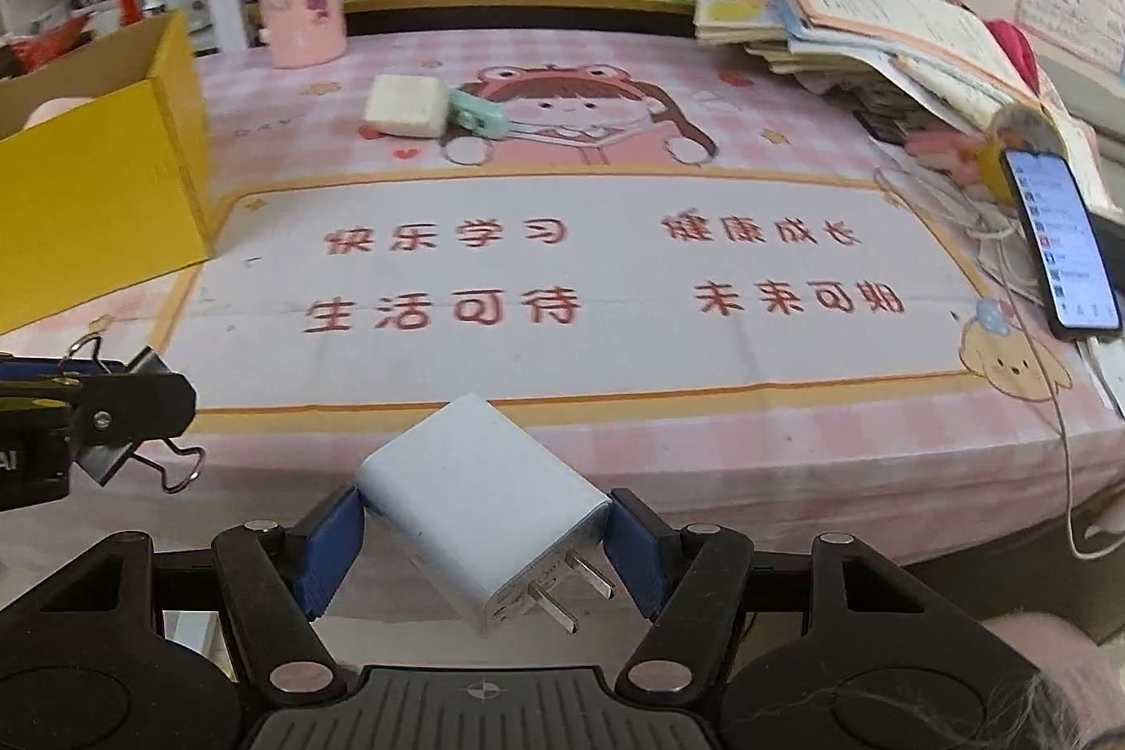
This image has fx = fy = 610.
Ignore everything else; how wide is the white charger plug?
Looks like 5.0 cm.
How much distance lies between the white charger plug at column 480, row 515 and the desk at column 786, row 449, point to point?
Around 16.9 cm.
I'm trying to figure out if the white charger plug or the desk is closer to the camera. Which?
Looks like the white charger plug.
